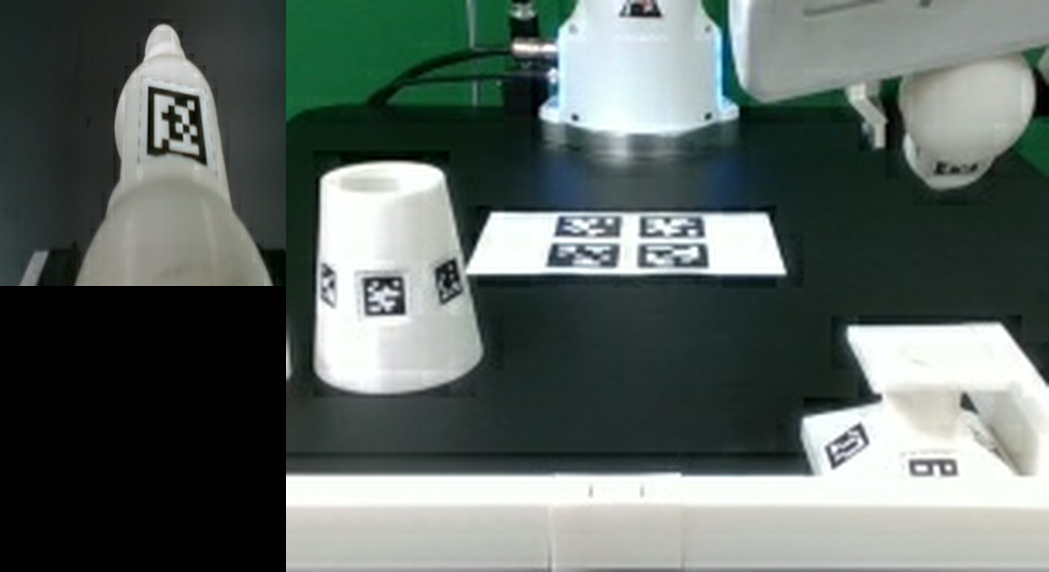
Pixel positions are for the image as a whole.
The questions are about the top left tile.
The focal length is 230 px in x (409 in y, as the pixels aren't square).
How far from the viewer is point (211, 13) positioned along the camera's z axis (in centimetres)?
25.5

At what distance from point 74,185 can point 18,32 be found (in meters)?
0.096

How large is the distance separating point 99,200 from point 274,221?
185 mm

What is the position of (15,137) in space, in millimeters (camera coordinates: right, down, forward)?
(-113, -3, 208)

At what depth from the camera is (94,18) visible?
232mm

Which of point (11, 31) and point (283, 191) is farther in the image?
point (283, 191)

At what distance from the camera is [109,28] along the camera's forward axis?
0.766ft

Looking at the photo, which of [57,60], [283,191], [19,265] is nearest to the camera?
[19,265]

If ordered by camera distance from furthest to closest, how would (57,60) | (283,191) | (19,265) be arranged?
(283,191), (57,60), (19,265)

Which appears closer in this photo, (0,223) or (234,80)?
(0,223)

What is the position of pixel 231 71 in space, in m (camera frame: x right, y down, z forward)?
(0.098, -0.044, 0.251)

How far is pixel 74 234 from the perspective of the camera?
8.19 inches

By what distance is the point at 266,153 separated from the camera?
0.248 meters

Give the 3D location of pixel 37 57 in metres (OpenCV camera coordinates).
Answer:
(-0.099, -0.045, 0.218)

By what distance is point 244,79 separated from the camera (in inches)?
9.97

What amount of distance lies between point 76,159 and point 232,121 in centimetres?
16.4

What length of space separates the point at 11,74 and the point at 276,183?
27.4cm

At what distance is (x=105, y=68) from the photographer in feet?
0.749

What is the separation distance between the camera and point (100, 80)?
226 millimetres

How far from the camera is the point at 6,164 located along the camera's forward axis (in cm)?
20.5

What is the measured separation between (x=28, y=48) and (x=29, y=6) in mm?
24

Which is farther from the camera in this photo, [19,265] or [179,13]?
[179,13]

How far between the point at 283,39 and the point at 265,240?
13.5 cm
